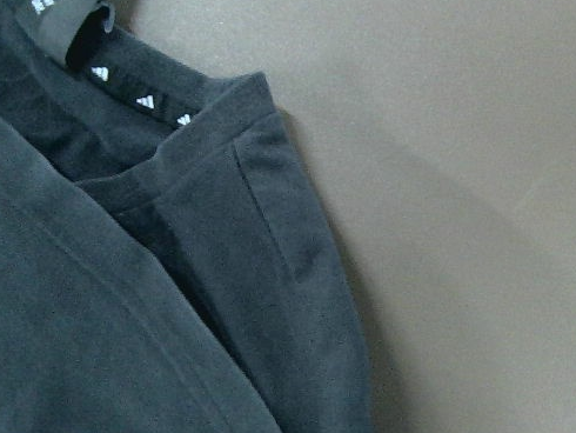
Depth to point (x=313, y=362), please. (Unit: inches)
6.9
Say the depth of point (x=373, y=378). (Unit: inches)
7.8
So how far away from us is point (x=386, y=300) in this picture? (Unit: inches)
7.8
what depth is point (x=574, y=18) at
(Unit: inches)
7.6
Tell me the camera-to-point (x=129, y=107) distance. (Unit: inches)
8.2
